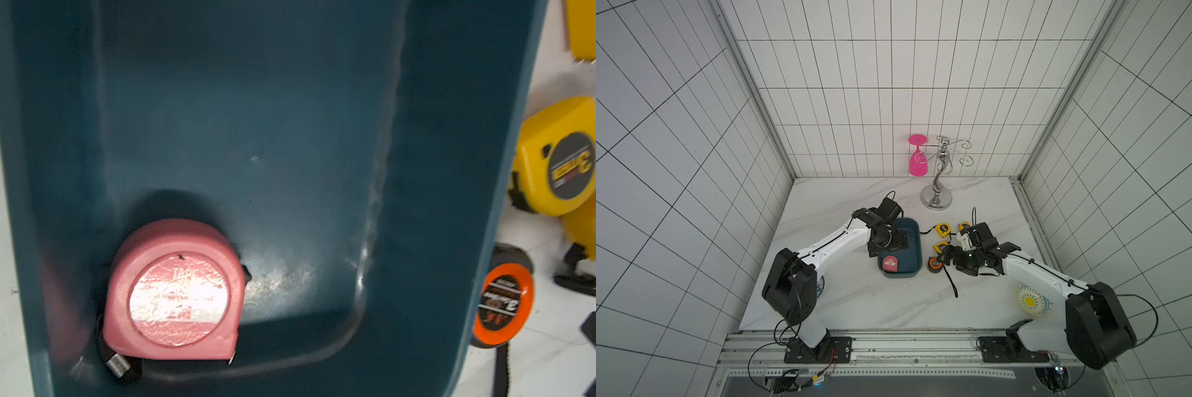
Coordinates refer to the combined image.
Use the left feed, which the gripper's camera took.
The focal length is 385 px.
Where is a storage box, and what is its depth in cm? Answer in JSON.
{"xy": [487, 100], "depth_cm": 14.6}
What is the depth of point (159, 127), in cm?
16.1
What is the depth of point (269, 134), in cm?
17.7
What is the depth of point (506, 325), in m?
0.219
